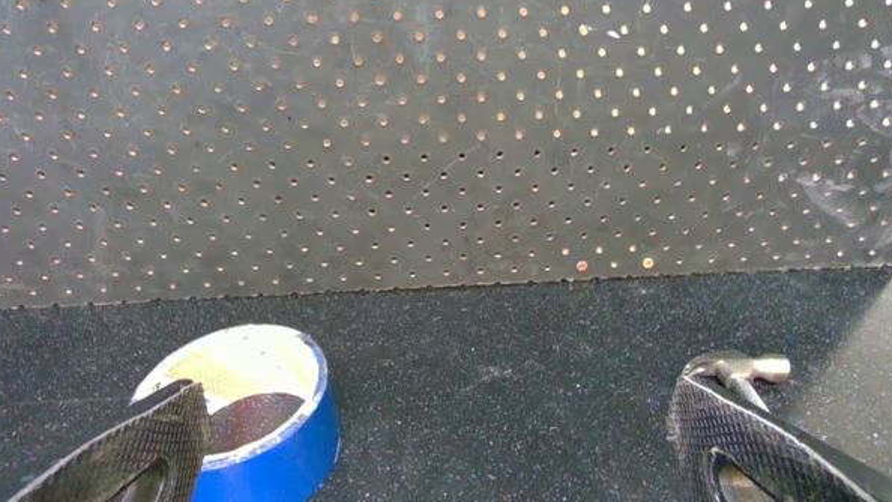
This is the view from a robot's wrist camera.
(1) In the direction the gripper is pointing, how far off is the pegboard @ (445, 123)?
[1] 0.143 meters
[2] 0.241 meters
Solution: [2]
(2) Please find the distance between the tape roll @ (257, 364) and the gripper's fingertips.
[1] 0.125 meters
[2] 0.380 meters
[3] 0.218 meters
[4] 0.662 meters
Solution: [3]
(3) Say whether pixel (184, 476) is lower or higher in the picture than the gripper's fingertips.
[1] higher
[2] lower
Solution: [2]
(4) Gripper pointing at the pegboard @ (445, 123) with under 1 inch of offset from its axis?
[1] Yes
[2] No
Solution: [1]
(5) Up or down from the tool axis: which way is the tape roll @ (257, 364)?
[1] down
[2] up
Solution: [1]
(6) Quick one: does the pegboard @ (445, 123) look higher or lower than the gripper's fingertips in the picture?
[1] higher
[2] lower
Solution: [1]
